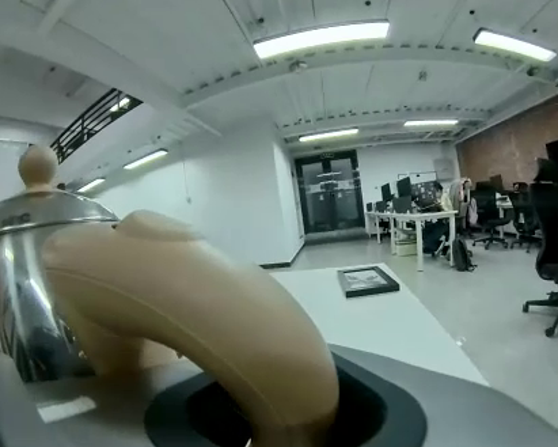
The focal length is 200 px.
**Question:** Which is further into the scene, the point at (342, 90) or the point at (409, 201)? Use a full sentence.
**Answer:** Seen from the camera, of the point at (342, 90) and the point at (409, 201) the further one is the point at (342, 90).

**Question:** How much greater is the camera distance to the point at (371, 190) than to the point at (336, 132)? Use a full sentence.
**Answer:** Measured from the camera, the point at (371, 190) sits behind the point at (336, 132) by 0.89 m.

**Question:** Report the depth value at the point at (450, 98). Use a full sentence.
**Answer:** The distance between the lens and the point at (450, 98) is 2.95 m.

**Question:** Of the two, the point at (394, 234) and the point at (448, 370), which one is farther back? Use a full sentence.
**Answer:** Of the point at (394, 234) and the point at (448, 370), the one farther from the camera is the point at (394, 234).

